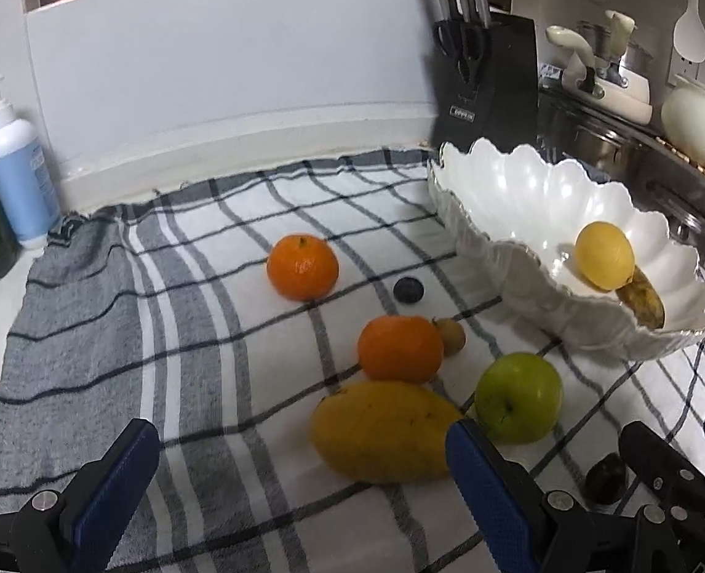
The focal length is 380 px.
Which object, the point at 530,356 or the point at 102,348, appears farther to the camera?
the point at 102,348

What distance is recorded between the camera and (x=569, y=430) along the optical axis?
18.8 centimetres

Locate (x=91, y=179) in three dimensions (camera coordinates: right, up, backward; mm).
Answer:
(-282, 127, -335)

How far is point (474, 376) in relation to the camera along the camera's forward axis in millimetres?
217

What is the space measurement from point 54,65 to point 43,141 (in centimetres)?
8.8

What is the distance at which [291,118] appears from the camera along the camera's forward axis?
0.437 meters

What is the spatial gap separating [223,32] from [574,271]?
43.0 centimetres

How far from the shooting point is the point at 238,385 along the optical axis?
0.650ft

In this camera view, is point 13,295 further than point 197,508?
Yes

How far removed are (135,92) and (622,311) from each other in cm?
46.4

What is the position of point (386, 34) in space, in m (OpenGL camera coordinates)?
(0.057, 0.341, -0.430)

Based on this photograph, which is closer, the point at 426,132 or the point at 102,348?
the point at 102,348

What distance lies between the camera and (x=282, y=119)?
0.432 m

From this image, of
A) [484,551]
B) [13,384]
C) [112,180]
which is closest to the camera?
[484,551]

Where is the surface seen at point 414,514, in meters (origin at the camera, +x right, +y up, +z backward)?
(0.032, -0.104, -0.150)

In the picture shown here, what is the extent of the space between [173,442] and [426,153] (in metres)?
0.439

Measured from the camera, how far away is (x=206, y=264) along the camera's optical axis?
280 mm

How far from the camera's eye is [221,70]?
362 millimetres

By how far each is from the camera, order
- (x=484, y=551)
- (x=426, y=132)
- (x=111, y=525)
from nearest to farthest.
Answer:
(x=111, y=525), (x=484, y=551), (x=426, y=132)

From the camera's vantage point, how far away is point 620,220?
1.130 feet

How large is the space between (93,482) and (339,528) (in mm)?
115

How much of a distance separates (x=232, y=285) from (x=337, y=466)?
0.160 m

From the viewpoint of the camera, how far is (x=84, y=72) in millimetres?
275
